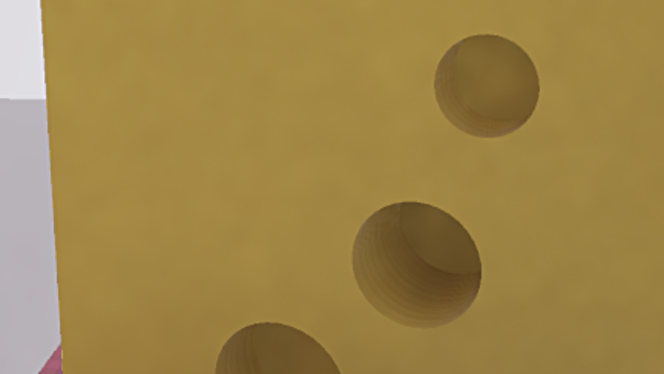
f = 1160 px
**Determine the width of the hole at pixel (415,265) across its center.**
About 3 centimetres

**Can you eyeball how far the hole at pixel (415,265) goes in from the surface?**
About 4 centimetres

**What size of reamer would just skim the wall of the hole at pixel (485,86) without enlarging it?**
About 2 centimetres

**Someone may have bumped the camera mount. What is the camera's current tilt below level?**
About 16°

